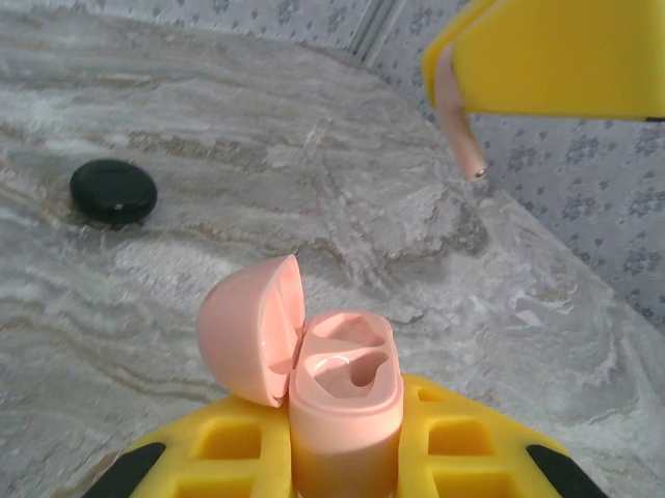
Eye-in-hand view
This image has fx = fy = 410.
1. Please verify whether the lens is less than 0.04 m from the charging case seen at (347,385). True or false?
false
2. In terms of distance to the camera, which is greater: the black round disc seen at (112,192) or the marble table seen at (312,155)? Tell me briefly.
Looks like the marble table.
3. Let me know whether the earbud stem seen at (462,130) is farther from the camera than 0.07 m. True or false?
true
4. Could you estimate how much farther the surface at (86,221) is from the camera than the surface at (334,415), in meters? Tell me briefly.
Something like 0.185 m.
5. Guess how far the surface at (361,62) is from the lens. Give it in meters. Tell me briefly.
Maybe 0.711 m.
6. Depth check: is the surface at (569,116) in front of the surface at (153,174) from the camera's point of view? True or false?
true
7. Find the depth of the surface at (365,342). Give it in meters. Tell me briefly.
The surface at (365,342) sits about 0.088 m away.
